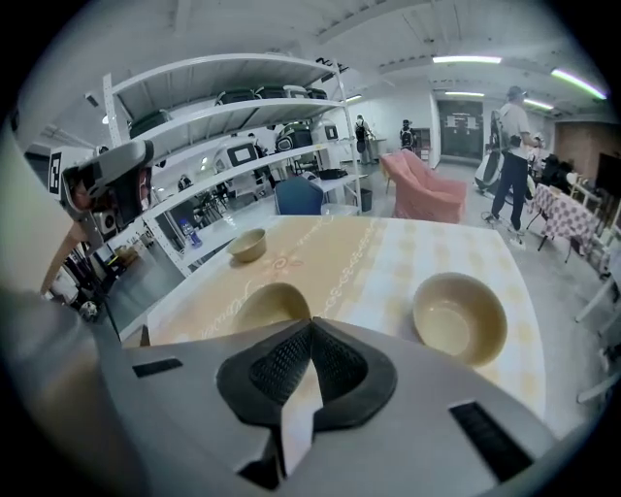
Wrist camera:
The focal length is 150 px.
> Depth to the spot at pixel x=405, y=136, please. [metres]
3.123 meters.
> How far is the spot at pixel x=406, y=316 from where the picture was taken, in metres?
0.172 meters.
> Measure the spot at pixel x=243, y=231 to the spot at pixel x=312, y=275, straight line. [metres]
0.903 meters.
> From the camera's point of view, is the spot at pixel x=243, y=231 more than 2.1 meters away?
Nope.
> Please tell me the depth of the spot at pixel x=200, y=144 as seen from the camera. [metres]
0.994 meters.
